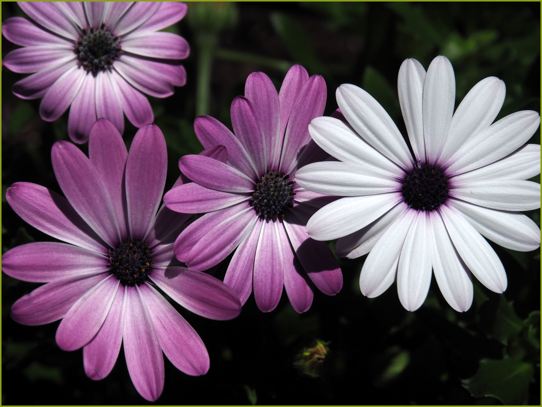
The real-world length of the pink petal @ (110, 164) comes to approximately 3 cm.
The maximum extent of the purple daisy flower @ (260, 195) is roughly 6 cm.
